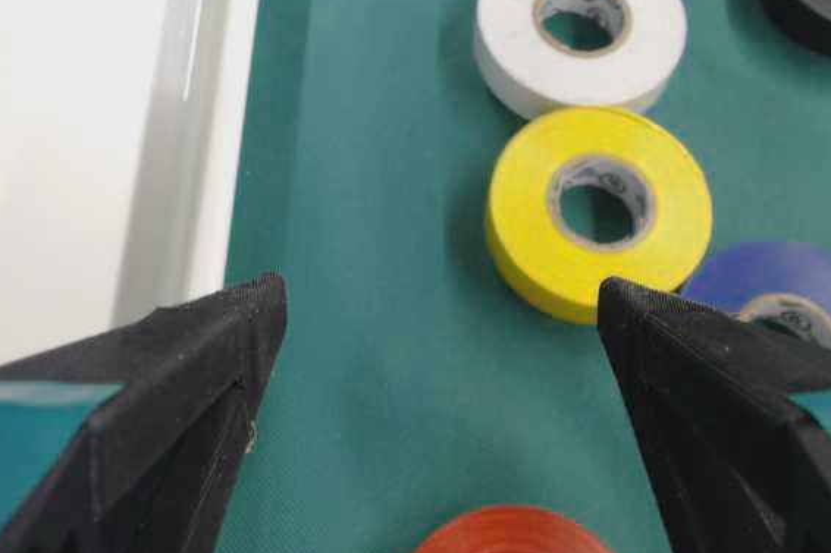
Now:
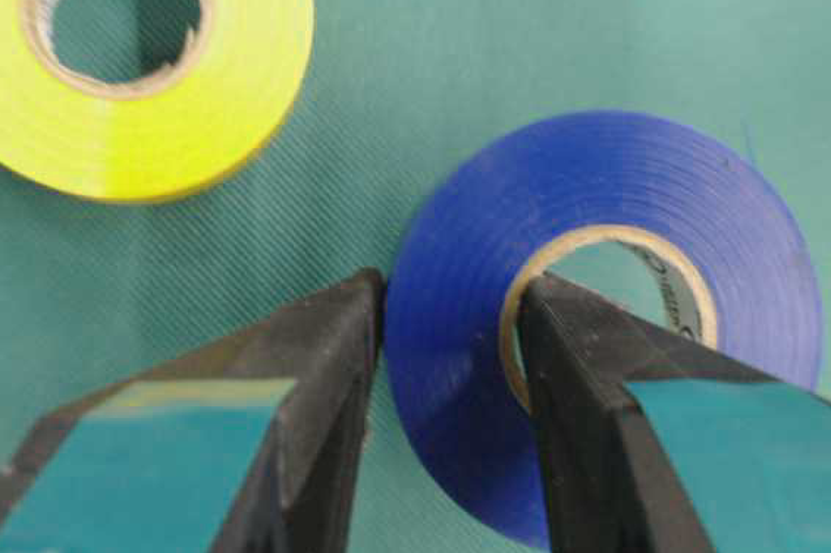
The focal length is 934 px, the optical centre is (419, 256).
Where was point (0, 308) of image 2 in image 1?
[508, 384]
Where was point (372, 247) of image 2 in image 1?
hidden
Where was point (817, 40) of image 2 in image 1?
out of view
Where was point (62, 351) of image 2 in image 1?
[545, 415]
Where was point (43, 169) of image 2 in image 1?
[559, 289]
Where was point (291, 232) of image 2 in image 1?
hidden
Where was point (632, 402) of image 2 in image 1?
on the gripper
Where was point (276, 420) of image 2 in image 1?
on the gripper
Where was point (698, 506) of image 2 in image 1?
on the gripper
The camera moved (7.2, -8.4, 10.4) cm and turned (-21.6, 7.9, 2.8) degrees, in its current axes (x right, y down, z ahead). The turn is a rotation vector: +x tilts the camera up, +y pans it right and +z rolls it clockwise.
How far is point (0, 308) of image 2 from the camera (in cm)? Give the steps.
Same point in image 1: (508, 384)
Lens distortion: small
Corrected for the turn = (508, 384) rotated by (21.6, -7.9, -2.8) degrees = (375, 25)
Parallax in x = 375 - 0 = 375 px
Pixels from centre = 375 - 419 = -44 px
Depth = (focal length * move right - pixels from centre * move ahead) / parallax = (934 * 7.2 - (-44) * 10.4) / 375 = (6724.8 - (-457.6)) / 375 = 7182.4 / 375 = 19.2 cm
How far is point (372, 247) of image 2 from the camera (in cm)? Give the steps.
Same point in image 1: hidden, so can't triangulate
Estimated depth: about 20.6 cm
